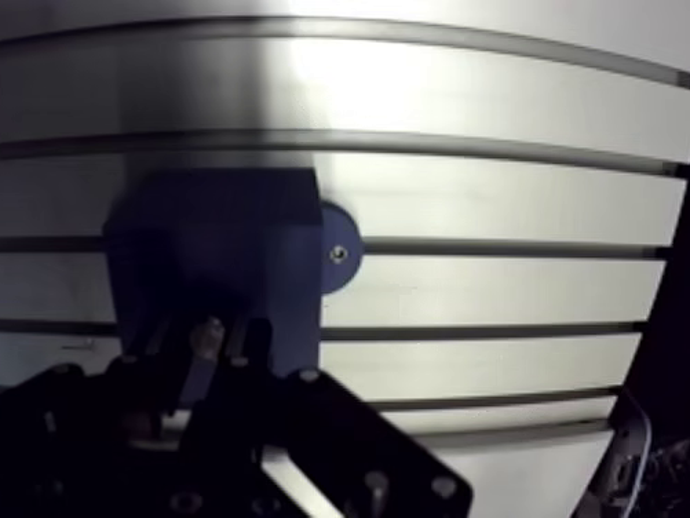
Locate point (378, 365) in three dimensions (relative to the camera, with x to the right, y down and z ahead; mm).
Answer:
(18, 57, 282)

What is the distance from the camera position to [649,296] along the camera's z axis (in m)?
0.28

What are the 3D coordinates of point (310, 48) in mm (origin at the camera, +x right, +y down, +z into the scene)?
(-13, -88, 209)

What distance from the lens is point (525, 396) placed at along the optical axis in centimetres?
30.8

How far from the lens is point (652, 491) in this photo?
5.279 ft

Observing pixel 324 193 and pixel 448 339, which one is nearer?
pixel 324 193

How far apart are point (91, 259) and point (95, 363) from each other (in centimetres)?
6.5

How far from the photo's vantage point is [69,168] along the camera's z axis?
0.720 feet

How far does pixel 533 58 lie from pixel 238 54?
131 mm

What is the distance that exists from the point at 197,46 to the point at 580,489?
374 millimetres

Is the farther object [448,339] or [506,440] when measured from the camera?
[506,440]

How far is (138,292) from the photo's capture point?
172 mm

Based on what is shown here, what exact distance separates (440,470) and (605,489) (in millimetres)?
327

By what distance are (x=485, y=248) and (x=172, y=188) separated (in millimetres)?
155

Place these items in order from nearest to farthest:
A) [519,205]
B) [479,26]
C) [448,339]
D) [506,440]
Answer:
1. [479,26]
2. [519,205]
3. [448,339]
4. [506,440]

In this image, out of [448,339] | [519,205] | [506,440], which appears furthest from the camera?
[506,440]

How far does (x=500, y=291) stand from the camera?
0.27 m

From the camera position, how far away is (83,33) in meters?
0.20

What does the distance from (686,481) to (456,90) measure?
206.8 centimetres

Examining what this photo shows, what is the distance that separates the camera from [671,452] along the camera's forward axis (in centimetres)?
166.2

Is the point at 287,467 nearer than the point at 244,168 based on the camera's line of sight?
No

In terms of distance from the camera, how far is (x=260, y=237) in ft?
0.56

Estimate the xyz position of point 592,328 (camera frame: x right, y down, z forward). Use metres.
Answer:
(0.150, 0.041, 0.292)
